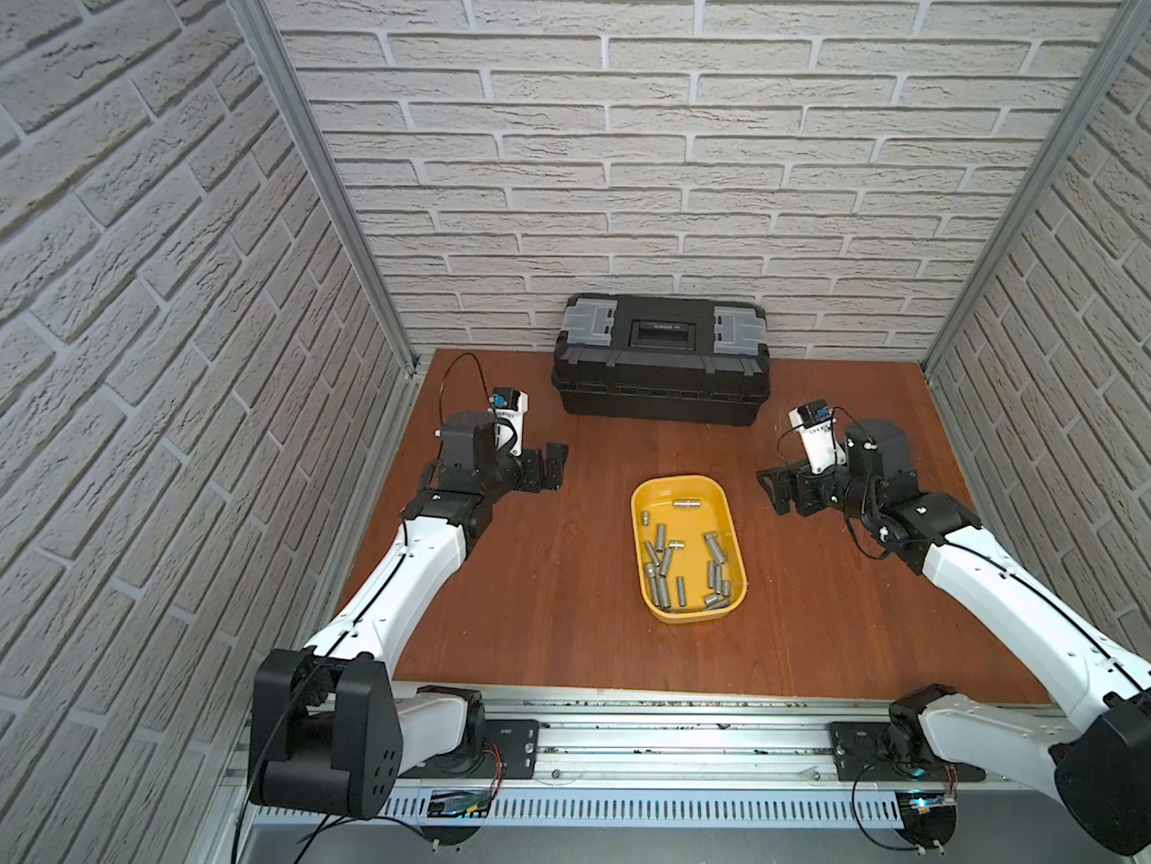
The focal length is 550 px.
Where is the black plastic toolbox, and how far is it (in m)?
(626, 357), 1.006 m
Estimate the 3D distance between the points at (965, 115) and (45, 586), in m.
1.280
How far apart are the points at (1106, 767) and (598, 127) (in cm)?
95.8
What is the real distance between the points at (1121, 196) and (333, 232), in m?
1.248
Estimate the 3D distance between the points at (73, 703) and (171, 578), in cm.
13.9
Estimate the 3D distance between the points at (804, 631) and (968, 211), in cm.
79.3
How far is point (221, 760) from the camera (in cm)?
73.1
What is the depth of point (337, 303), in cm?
99.1
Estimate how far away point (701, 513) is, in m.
0.988
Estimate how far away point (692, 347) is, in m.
1.008
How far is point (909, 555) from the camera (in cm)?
57.7
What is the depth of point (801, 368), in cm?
123.2
